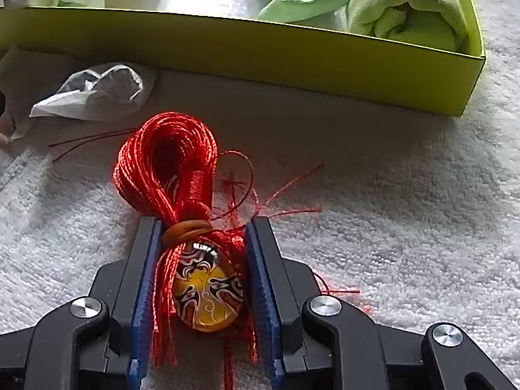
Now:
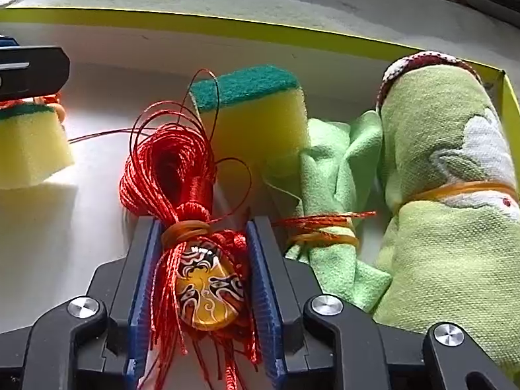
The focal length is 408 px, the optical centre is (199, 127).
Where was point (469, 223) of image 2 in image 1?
out of view
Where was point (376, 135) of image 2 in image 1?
out of view
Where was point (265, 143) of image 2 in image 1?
out of view
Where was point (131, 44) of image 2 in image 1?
out of view
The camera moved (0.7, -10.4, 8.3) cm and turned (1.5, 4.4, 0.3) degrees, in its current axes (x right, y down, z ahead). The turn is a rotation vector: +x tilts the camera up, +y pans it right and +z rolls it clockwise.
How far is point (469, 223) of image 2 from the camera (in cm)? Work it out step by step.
Match in image 1: out of view, so can't triangulate
Depth ≈ 9.1 cm
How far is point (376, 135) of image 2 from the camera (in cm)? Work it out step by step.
Match in image 1: out of view, so can't triangulate
Depth ≈ 13.7 cm
